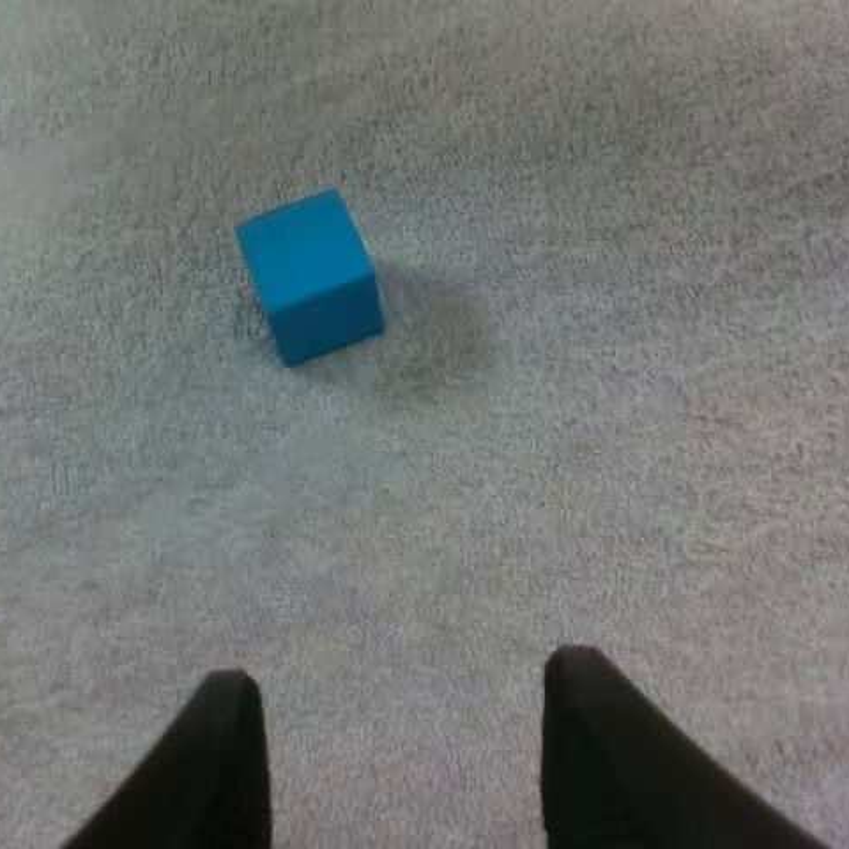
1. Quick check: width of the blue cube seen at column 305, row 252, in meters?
0.037 meters.
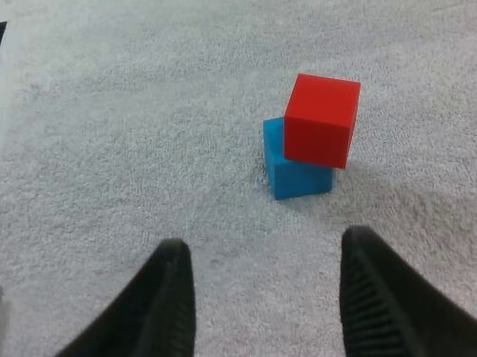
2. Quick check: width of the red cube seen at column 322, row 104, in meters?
0.038 meters.
